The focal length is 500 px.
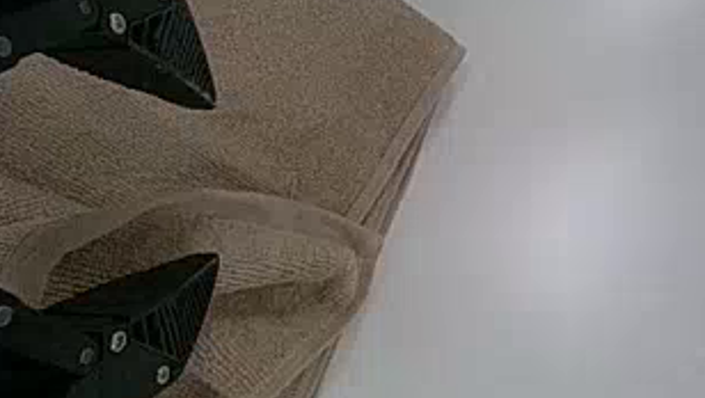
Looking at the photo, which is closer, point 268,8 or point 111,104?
point 111,104

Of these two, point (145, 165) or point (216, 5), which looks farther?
point (216, 5)

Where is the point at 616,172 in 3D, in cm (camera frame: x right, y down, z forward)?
(19.9, -2.0, 35.7)

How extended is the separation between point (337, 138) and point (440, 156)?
7.4 cm

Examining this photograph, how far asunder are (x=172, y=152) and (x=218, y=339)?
8.7 centimetres

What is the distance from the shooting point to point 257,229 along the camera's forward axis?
226mm

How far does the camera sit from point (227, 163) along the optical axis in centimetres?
24.2

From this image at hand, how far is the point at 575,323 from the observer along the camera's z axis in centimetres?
31.3

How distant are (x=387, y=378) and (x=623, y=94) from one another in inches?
11.51

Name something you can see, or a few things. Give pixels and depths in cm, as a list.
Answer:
- towel [300, 53]: 27.0 cm

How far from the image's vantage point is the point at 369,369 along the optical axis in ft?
0.852

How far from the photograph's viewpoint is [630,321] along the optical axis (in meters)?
0.330

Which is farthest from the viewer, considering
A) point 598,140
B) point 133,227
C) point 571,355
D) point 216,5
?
point 598,140

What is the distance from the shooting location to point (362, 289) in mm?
250

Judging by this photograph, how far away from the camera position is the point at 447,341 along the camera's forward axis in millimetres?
278

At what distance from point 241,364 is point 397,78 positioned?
0.561 ft

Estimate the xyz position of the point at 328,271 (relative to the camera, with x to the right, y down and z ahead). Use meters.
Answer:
(-0.011, 0.034, 0.237)

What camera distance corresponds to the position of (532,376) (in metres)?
0.293
